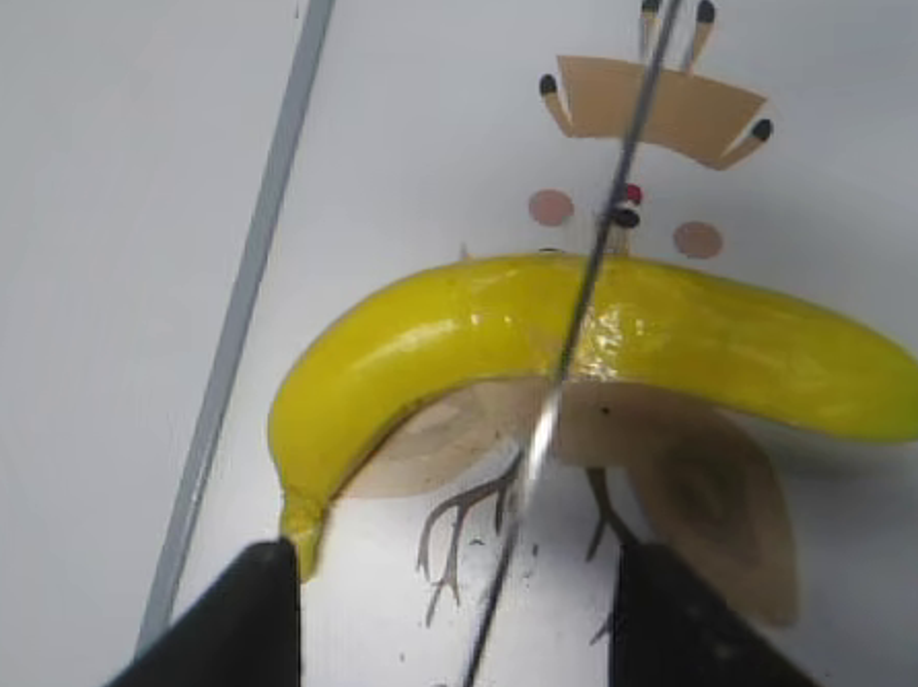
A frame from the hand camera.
(1) How far is the banana beyond where the jaws currently end, along the gripper axis?
Solution: 13.6 cm.
(2) Relative to the gripper, is the blade on the left? Answer yes or no.
Solution: No.
(3) to reach the banana do the jaws go right? Answer yes or no.
Solution: Yes.
(4) how far is the blade in front of gripper along the direction its pointing
Solution: 16.1 cm.
